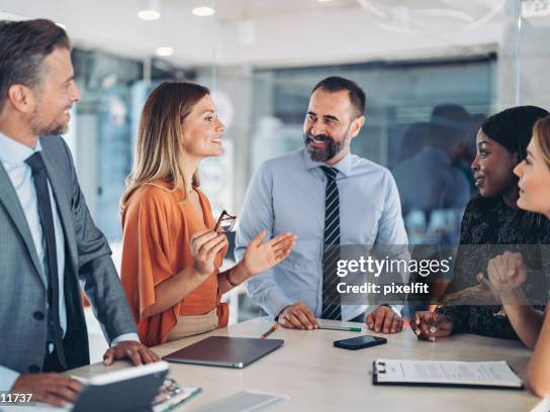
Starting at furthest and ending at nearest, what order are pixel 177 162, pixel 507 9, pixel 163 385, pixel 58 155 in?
pixel 507 9 → pixel 177 162 → pixel 58 155 → pixel 163 385

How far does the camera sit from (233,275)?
256 cm

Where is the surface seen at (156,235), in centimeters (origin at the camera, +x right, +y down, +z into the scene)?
(-41, 10, 231)

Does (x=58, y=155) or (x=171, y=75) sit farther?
(x=171, y=75)

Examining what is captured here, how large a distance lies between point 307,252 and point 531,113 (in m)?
1.10

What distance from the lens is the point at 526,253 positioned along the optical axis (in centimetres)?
221

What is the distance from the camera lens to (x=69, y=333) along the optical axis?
6.55 ft

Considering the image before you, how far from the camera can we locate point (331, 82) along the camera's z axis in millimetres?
3110

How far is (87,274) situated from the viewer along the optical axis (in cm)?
211

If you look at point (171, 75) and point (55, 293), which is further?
point (171, 75)

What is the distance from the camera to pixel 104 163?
236 inches

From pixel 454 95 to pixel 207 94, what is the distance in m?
2.76

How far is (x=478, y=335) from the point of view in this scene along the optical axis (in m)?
2.40

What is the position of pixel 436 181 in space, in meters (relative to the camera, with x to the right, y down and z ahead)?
(1.00, -0.15, 4.20)

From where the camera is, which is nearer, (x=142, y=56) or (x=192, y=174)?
(x=192, y=174)

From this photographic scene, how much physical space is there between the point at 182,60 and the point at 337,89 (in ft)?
10.7

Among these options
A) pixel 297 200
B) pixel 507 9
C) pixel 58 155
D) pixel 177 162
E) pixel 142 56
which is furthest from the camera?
pixel 142 56

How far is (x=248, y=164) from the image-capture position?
596 centimetres

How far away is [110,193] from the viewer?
5866 millimetres

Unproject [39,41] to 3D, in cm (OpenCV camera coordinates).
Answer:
(-63, -44, 180)

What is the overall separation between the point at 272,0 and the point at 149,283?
381cm

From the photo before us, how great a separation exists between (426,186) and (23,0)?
102 inches

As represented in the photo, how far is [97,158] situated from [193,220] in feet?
12.3
